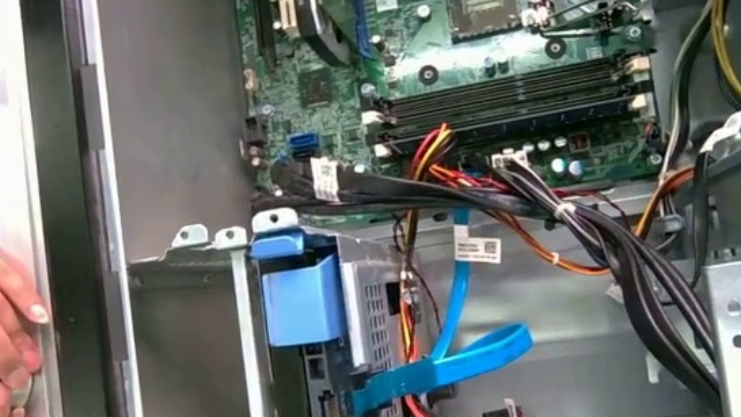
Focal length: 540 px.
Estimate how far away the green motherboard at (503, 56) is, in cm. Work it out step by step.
True span: about 24.4 cm
Edges: (243, 56), (646, 56)
Span in the image = 646 - 243 = 403 px
Depth = focal length * true span / span in the image = 540 * 24.4 / 403 = 32.7 cm
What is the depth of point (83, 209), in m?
0.187
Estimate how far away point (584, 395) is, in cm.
31.8
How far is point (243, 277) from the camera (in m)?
0.195
